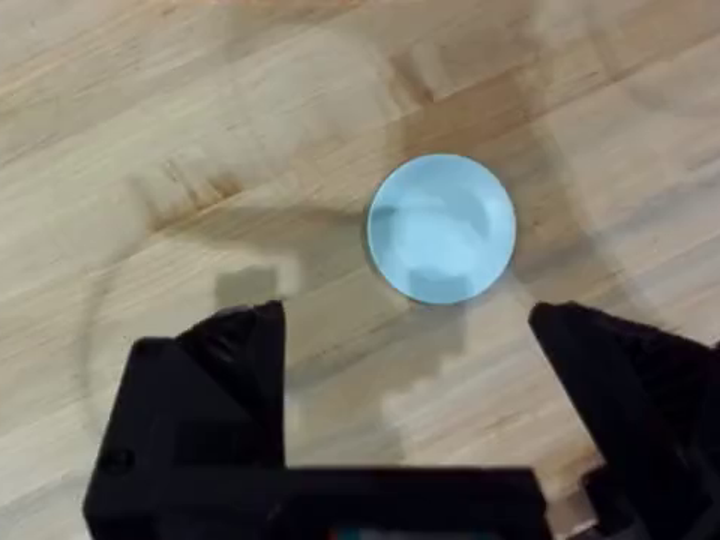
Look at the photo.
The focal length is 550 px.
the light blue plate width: 11.7 cm.
